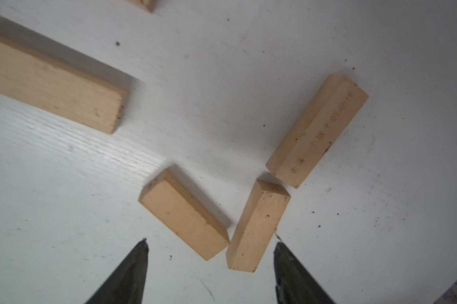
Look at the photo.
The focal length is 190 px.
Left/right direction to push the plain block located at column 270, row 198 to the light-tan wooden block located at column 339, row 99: right.
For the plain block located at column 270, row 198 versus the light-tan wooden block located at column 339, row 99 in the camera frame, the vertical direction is down.
